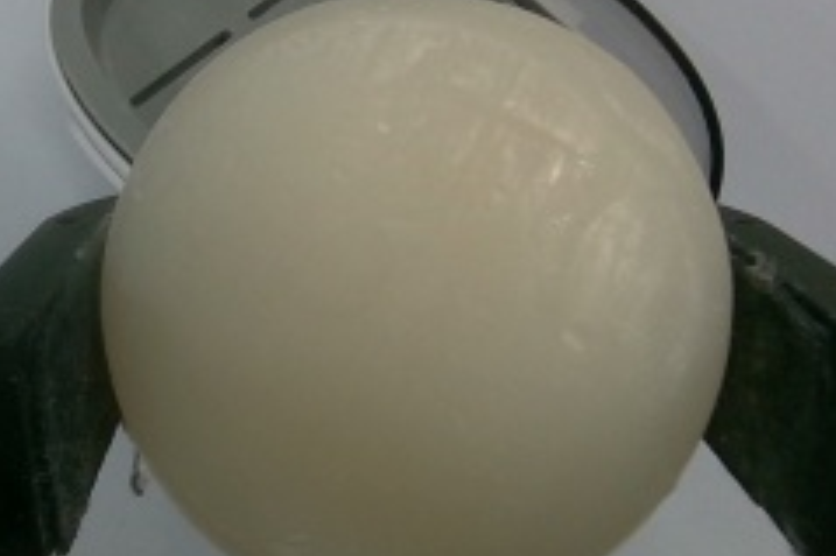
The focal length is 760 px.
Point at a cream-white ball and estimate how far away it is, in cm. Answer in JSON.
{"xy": [421, 284], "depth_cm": 7.2}
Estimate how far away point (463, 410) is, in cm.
7.1
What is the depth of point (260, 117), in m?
0.076
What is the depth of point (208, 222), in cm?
7.6
